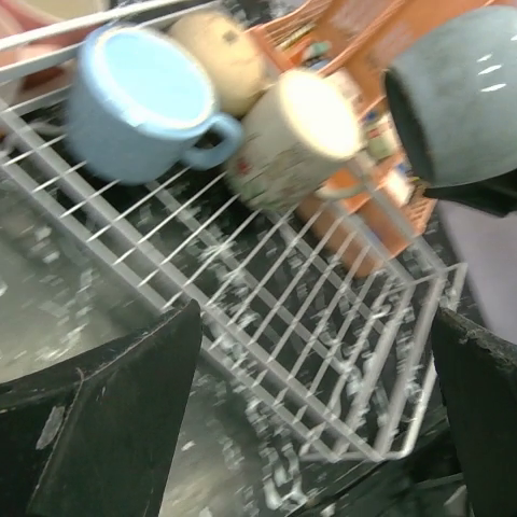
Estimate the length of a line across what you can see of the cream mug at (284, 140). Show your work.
Real size ≈ 12.2 cm
Opposite edges: (239, 150), (359, 125)
Apparent size = √((359 - 239)² + (150 - 125)²) = 123 px
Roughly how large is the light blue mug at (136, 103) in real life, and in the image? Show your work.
Real size ≈ 11.2 cm
Opposite edges: (67, 103), (218, 103)
Apparent size = 218 - 67 = 151 px
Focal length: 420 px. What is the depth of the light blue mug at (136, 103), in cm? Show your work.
Depth = focal length × real size / apparent size = 420 × 11.2 / 151 = 31.2 cm
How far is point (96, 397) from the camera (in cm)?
8.1
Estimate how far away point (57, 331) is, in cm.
33.0
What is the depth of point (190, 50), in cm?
36.6
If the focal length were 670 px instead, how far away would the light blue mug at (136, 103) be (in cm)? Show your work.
Depth = focal length × real size / apparent size = 670 × 11.2 / 151 = 49.7 cm
